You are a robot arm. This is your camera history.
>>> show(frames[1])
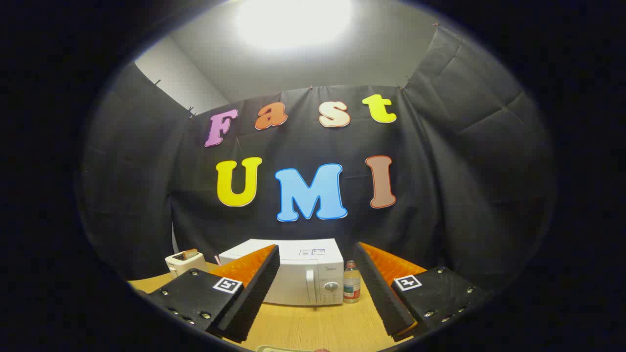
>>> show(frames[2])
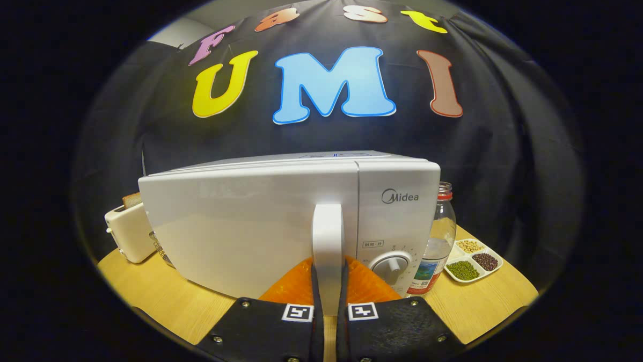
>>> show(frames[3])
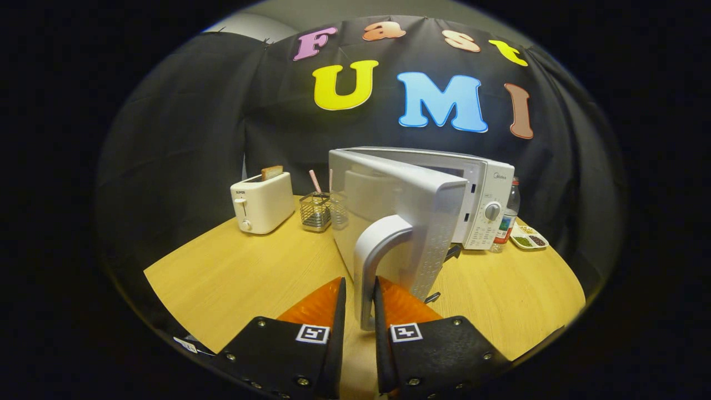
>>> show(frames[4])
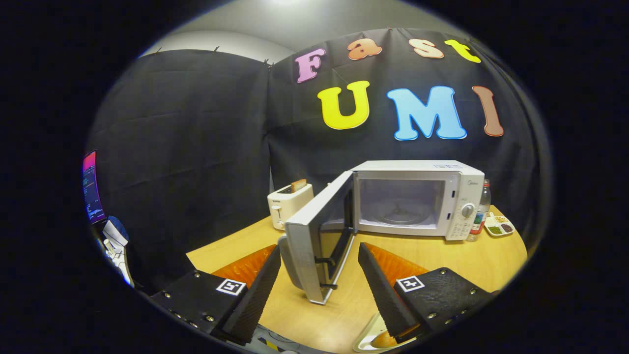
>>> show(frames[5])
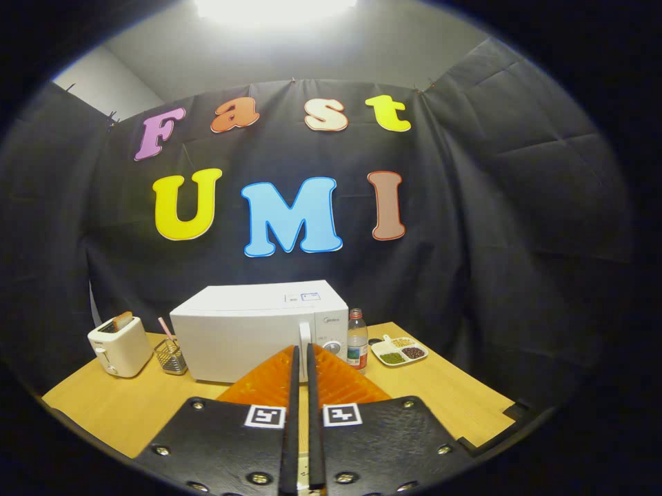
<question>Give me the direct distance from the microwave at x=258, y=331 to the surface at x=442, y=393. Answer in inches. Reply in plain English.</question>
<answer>Roughly 18.3 inches.</answer>
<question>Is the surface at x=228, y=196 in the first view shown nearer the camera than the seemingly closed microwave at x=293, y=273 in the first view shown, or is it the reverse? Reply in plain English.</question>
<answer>I'd say the seemingly closed microwave at x=293, y=273 in the first view shown.</answer>
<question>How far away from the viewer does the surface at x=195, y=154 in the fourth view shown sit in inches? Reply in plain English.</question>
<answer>The camera is 24.8 inches from the surface at x=195, y=154 in the fourth view shown.</answer>
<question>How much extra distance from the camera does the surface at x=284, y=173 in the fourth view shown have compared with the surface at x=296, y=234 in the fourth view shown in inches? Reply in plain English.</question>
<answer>Just about 35.3 inches.</answer>
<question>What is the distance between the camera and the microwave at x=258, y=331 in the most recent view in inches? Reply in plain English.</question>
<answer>Somewhere near 16.4 inches.</answer>
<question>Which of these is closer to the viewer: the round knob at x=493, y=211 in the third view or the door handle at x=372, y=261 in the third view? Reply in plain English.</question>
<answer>That would be the door handle.</answer>
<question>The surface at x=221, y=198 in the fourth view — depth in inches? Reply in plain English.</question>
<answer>The depth is 30.7 inches.</answer>
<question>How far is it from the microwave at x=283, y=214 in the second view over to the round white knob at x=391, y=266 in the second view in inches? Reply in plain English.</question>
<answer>About 4.3 inches, straight-line.</answer>
